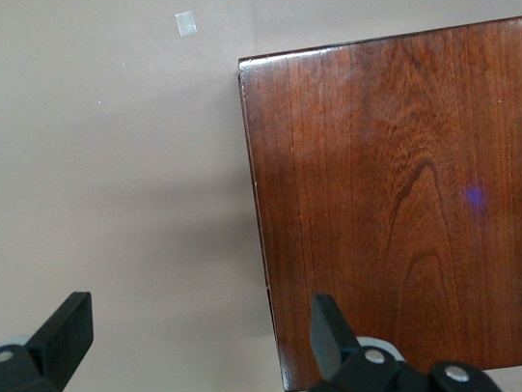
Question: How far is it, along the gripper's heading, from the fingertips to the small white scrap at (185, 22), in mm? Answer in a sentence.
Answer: Ignoring sideways offset, the small white scrap at (185, 22) is ahead of the fingertips along the gripper's pointing direction by 374 mm.

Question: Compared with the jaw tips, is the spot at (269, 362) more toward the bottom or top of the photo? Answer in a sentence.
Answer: The spot at (269, 362) is nearer the bottom of the photo than the jaw tips.

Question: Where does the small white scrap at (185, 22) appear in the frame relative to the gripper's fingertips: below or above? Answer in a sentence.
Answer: The small white scrap at (185, 22) appears above the gripper's fingertips in the frame.

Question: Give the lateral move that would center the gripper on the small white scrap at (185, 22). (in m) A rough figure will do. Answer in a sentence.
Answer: Taken left-right from the claw, the small white scrap at (185, 22) is located 0.04 m left.

